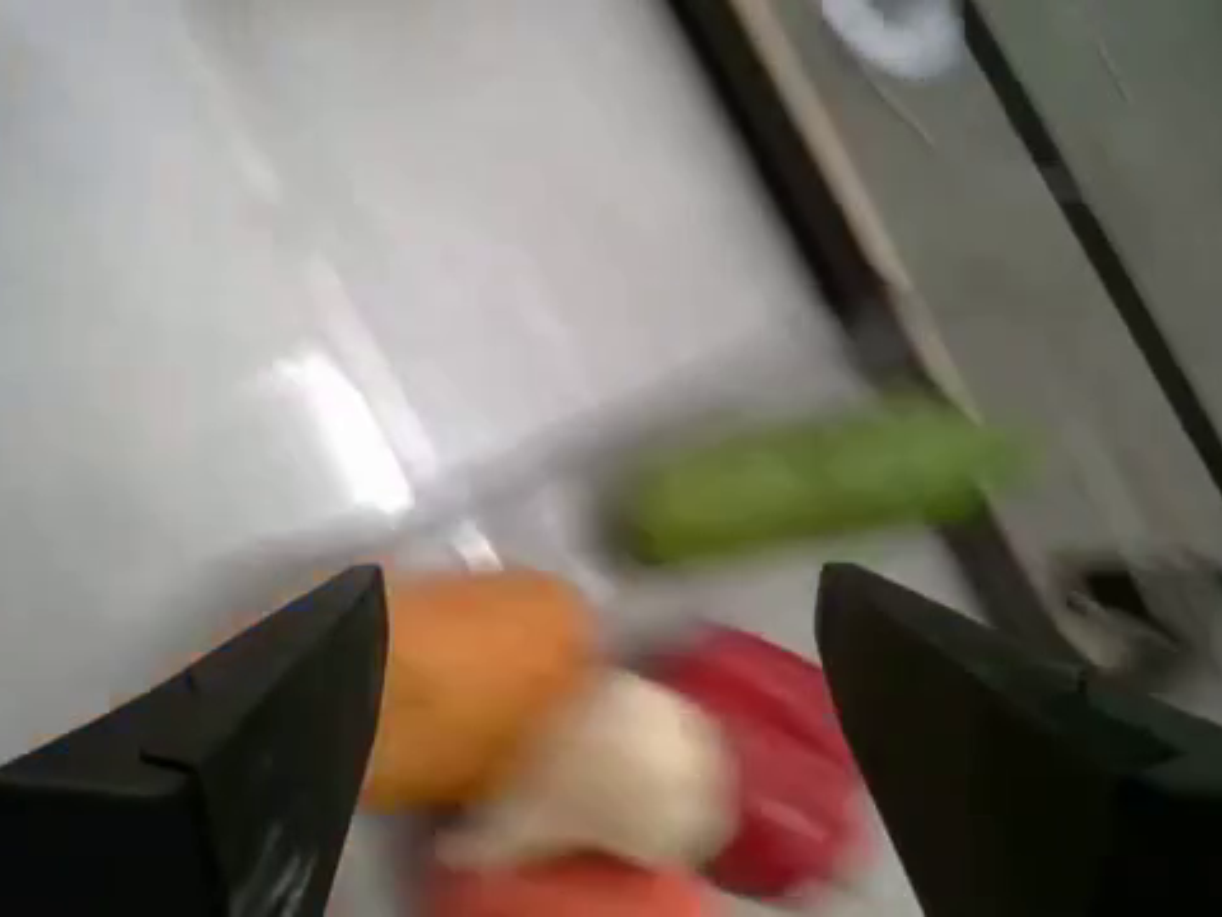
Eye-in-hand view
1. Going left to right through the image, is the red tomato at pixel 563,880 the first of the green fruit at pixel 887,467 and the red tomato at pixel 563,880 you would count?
yes
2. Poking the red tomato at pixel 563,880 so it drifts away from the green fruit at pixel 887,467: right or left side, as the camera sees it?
right
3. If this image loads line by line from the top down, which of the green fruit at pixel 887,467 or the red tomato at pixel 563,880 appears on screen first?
the green fruit
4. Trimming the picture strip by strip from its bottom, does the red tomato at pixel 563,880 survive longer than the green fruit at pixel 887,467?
no
